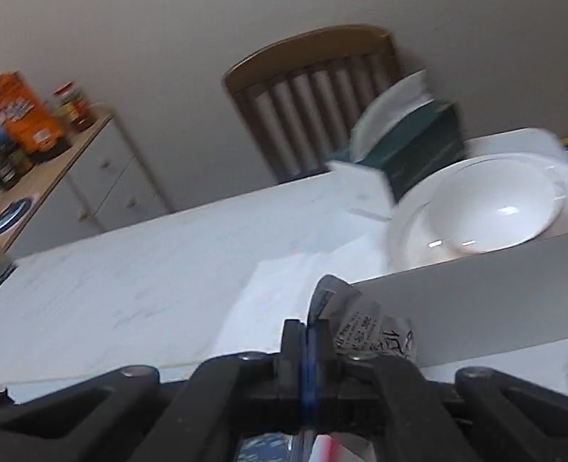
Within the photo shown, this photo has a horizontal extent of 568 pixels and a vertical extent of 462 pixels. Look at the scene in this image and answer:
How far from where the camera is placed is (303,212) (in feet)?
2.198

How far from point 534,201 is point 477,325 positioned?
0.115 m

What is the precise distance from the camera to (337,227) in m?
0.618

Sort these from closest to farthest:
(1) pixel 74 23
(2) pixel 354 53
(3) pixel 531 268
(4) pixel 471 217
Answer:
(3) pixel 531 268 → (4) pixel 471 217 → (2) pixel 354 53 → (1) pixel 74 23

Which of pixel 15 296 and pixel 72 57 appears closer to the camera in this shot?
pixel 15 296

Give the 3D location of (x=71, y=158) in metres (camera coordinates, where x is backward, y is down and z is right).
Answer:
(-1.239, -0.174, -0.525)

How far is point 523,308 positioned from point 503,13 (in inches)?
39.67

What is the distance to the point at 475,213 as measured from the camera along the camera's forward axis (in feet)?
1.431

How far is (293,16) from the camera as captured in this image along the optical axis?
1203mm

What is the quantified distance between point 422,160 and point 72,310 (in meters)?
0.516

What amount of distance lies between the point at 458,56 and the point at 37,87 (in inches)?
46.06

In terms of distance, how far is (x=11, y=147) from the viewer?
1.298 meters

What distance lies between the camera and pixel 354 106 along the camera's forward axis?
128.9cm

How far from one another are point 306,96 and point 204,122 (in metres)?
0.295

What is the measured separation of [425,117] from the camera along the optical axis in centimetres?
57.6

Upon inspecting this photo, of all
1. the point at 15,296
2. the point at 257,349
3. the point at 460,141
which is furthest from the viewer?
the point at 15,296

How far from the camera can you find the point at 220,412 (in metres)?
0.078

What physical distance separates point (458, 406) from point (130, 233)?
2.617ft

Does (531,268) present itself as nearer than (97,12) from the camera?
Yes

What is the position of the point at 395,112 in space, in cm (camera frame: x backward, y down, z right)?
(-58.3, -13.4, 12.6)

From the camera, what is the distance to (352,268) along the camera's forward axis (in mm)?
550

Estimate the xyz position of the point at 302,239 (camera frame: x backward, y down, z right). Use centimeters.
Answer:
(-63.1, 1.0, 2.2)

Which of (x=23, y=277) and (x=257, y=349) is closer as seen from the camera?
(x=257, y=349)
